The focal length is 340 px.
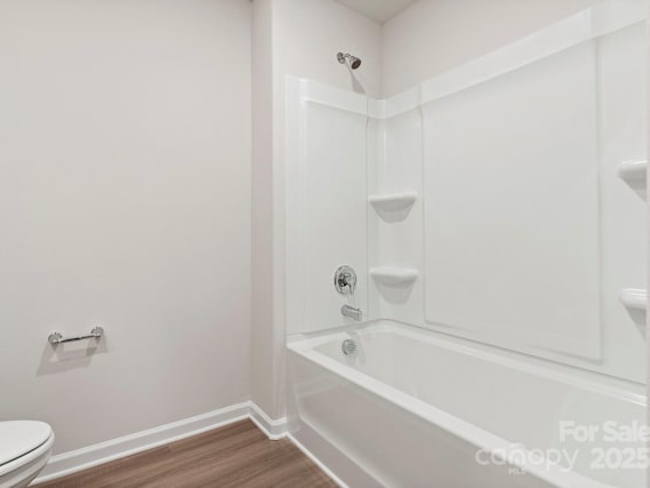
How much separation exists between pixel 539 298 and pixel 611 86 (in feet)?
3.01

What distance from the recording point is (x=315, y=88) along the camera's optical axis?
2.09m

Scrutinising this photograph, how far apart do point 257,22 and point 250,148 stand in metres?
0.76

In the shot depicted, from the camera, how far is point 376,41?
2469 millimetres

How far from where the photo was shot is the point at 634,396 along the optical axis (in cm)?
136

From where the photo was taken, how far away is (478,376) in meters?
1.79

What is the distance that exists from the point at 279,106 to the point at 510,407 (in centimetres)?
196

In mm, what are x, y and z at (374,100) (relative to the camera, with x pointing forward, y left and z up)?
(2380, -334, 989)

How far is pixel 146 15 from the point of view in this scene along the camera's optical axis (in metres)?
1.82

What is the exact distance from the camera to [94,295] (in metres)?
1.69

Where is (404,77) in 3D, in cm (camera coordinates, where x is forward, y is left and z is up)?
(231, -53, 111)

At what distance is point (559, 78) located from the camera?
1.55 m

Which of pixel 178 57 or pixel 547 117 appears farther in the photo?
pixel 178 57

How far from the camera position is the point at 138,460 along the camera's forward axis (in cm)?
173

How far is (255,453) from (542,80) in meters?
2.29

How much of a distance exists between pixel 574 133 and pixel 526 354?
40.3 inches

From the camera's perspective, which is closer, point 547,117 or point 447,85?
point 547,117

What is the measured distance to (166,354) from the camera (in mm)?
1888

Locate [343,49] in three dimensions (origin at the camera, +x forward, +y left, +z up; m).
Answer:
(2.27, -0.12, 1.28)

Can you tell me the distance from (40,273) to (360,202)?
178 centimetres

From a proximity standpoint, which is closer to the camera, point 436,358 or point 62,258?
point 62,258
